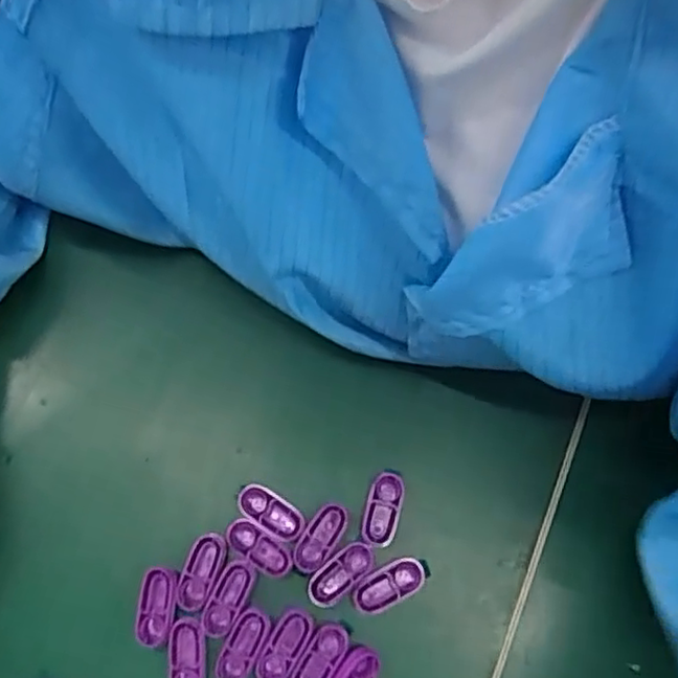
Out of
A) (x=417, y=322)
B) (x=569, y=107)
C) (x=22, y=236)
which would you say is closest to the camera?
(x=569, y=107)

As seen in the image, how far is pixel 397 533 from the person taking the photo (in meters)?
0.323

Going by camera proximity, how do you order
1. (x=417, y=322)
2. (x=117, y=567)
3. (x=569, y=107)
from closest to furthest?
(x=569, y=107), (x=417, y=322), (x=117, y=567)

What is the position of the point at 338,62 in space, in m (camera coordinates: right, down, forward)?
(0.000, -0.092, 0.228)

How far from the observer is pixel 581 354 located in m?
0.263

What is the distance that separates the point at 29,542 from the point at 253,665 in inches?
4.79

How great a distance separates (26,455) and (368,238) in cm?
20.7

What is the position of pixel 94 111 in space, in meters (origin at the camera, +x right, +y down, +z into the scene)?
(-0.096, -0.090, 0.270)

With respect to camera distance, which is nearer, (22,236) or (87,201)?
(87,201)

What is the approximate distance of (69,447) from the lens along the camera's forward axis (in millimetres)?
345

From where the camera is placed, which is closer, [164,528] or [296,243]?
[296,243]

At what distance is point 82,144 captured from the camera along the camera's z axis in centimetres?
31.4

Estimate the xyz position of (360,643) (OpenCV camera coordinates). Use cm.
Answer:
(1.0, 13.7, 30.8)

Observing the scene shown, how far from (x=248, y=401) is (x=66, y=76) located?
0.551 ft

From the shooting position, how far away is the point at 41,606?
314 millimetres

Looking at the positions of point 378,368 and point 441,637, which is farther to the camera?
point 378,368

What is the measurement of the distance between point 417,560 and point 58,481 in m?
0.180

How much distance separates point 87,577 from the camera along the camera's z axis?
32.0 cm

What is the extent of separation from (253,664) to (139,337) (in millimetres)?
170

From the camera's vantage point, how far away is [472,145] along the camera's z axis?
24.7 cm

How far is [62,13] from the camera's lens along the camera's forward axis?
0.245 m

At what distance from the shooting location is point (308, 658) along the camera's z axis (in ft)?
0.994

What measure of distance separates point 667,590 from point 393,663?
121mm
